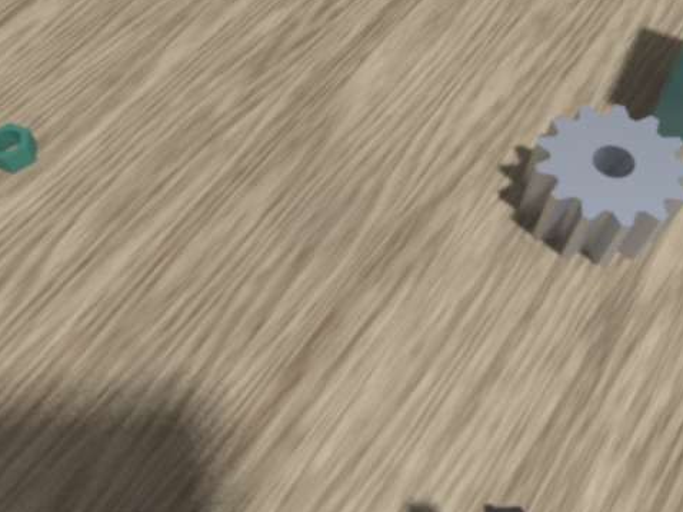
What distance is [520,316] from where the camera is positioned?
0.17 meters

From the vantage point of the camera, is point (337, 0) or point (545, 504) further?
point (337, 0)

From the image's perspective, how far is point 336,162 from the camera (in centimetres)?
20.1

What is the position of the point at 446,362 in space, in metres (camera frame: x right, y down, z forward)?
(0.026, 0.027, 0.167)

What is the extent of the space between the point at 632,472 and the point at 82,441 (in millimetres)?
130

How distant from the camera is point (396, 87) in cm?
21.6

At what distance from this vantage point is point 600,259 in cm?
17.9

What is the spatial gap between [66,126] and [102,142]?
0.01m

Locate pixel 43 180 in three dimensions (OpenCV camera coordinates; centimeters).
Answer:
(-9.0, -2.3, 19.9)

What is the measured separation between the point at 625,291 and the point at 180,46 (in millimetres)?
160

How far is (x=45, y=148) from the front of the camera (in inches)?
8.09

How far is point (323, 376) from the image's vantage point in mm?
166

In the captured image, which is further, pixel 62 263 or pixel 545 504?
pixel 62 263

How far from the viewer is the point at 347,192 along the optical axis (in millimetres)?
195

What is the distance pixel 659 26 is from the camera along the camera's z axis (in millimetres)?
229

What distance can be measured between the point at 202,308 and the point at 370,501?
0.217 ft

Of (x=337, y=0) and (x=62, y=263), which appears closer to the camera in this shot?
(x=62, y=263)
